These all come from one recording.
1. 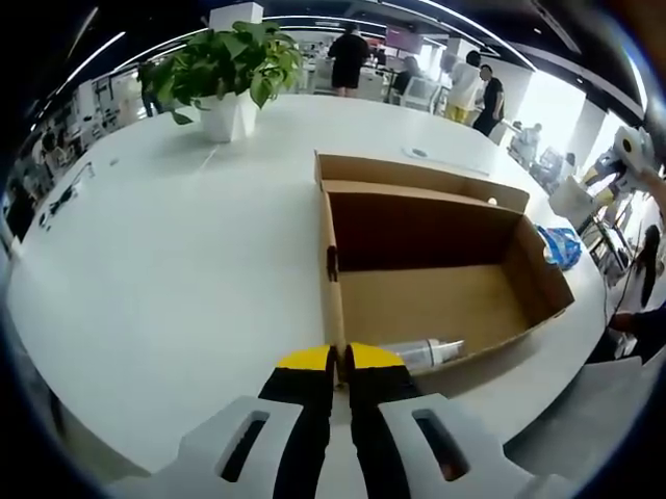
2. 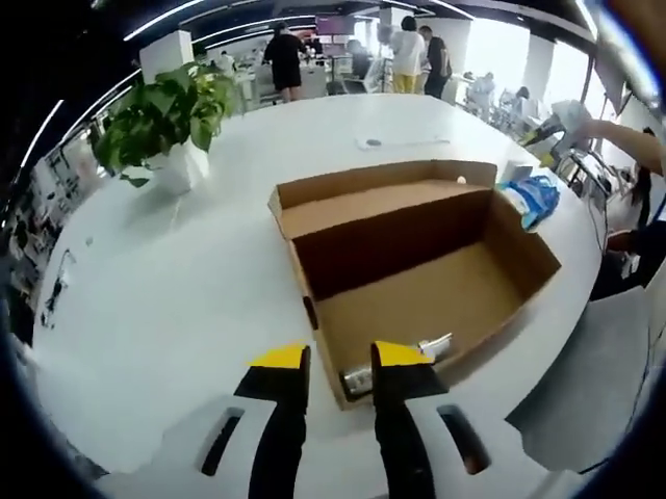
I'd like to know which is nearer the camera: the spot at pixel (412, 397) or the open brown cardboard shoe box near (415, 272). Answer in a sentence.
The spot at pixel (412, 397) is the nearer one.
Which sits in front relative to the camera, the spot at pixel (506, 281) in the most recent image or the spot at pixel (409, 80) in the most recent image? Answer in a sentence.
I'd say the spot at pixel (506, 281) in the most recent image.
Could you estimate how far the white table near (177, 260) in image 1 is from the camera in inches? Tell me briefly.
Depth: 8.7 inches.
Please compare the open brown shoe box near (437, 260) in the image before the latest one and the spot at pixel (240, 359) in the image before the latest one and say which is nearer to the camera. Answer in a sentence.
I'd say the spot at pixel (240, 359) in the image before the latest one.
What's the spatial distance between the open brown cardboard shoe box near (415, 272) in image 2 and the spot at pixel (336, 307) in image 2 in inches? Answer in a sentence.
It's about 4.4 inches.
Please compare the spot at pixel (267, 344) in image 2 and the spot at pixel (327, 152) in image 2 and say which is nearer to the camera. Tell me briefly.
The spot at pixel (267, 344) in image 2, it seems.
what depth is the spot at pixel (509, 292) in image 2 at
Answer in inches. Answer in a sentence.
I'd say 9.8 inches.
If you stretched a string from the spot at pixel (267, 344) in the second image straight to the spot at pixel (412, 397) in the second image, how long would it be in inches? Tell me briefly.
roughly 8.0 inches
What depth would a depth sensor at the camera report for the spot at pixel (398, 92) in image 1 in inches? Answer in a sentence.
The depth is 87.1 inches.
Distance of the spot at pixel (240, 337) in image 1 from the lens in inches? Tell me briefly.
Depth: 7.1 inches.
